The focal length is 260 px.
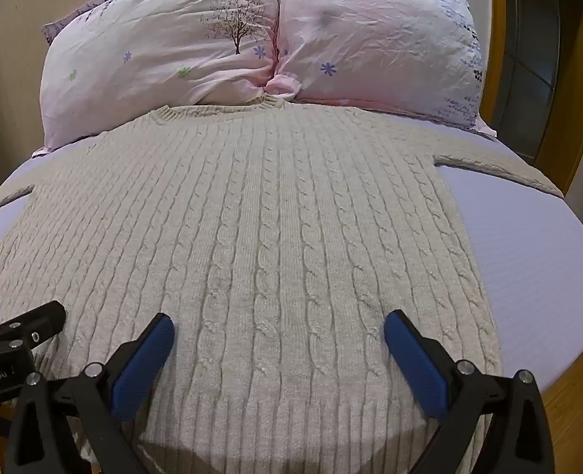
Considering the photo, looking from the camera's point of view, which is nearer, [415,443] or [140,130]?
[415,443]

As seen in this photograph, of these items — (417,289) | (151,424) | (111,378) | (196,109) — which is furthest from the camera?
(196,109)

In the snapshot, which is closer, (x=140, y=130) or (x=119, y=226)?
(x=119, y=226)

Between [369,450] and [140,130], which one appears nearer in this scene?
[369,450]

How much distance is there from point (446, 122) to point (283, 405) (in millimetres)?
546

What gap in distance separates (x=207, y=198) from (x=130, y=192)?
8.5 cm

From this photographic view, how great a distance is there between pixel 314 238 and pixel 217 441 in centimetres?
13.1

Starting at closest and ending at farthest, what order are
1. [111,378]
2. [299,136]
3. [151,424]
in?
[111,378] < [151,424] < [299,136]

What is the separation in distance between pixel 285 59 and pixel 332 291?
412 millimetres

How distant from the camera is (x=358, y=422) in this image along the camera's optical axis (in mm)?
88

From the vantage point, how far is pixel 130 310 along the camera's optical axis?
0.396ft

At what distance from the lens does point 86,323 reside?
4.31 inches

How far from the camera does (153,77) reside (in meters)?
0.32

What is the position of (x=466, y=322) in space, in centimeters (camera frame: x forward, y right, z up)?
(12.1, 10.7, -5.0)

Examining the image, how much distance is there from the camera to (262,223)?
0.17 metres

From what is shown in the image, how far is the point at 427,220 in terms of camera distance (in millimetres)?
183

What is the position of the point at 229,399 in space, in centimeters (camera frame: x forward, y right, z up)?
(9.4, -2.7, -7.3)

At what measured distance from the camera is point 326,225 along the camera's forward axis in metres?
0.17

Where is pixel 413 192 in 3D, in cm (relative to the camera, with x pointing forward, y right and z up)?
(20.9, 11.2, 4.1)

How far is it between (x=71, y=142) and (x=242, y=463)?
642mm

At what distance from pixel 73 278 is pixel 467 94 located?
0.65 metres

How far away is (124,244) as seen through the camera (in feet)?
0.51

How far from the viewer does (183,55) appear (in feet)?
1.02
